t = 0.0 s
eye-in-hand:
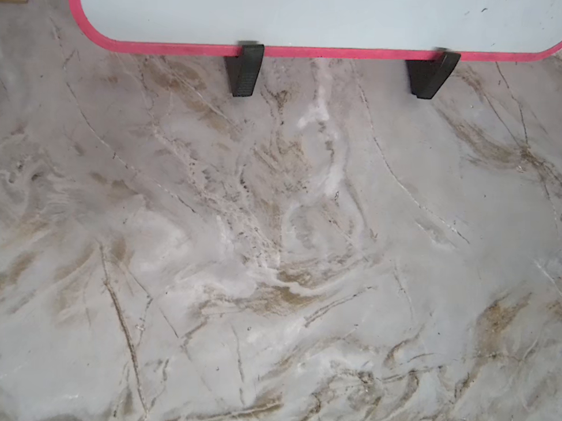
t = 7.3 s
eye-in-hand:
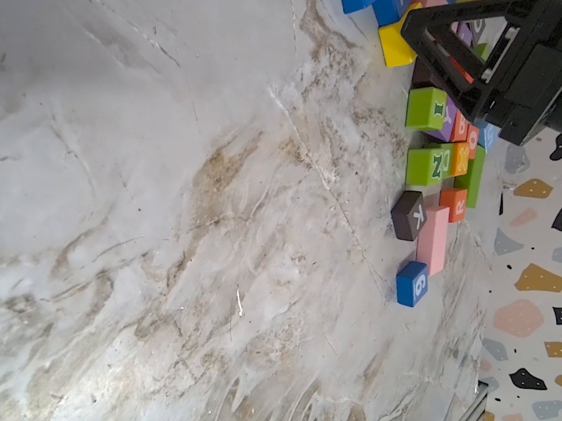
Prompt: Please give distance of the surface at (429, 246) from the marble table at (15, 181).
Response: 355 mm

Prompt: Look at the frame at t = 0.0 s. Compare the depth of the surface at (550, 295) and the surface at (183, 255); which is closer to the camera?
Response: the surface at (183, 255)

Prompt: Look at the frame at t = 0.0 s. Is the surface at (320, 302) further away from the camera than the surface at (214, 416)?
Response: yep

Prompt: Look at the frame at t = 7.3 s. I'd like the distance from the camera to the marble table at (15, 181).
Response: 129 mm

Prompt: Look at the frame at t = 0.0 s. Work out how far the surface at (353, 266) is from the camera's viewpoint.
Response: 265 mm

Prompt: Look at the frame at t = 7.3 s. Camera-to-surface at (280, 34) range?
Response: 227 mm

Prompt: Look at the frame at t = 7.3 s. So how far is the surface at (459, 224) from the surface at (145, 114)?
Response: 409 mm

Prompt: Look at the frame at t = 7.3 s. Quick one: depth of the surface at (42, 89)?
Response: 134 mm

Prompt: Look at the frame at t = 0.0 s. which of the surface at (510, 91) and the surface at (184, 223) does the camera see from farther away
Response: the surface at (510, 91)

